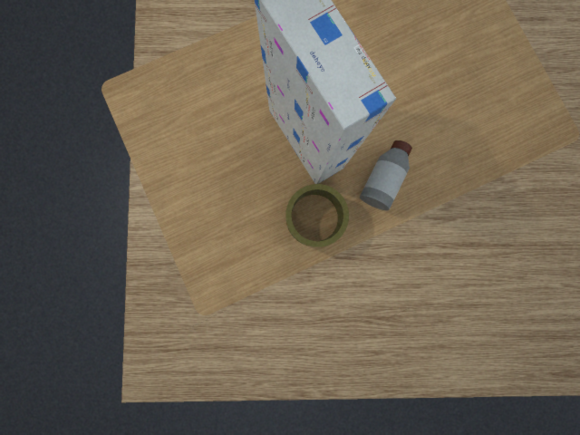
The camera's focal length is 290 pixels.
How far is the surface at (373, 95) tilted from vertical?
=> 90 deg
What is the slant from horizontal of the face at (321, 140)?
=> 90 deg
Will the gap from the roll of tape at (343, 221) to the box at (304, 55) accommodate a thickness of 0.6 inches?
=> No
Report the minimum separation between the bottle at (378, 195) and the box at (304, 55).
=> 1.6 inches
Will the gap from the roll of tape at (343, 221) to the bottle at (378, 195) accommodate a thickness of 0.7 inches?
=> Yes
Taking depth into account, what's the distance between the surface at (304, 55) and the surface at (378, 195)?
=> 9.4 inches
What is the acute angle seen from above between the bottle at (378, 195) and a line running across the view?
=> 63 deg
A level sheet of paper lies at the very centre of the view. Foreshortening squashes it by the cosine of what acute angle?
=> 5 deg
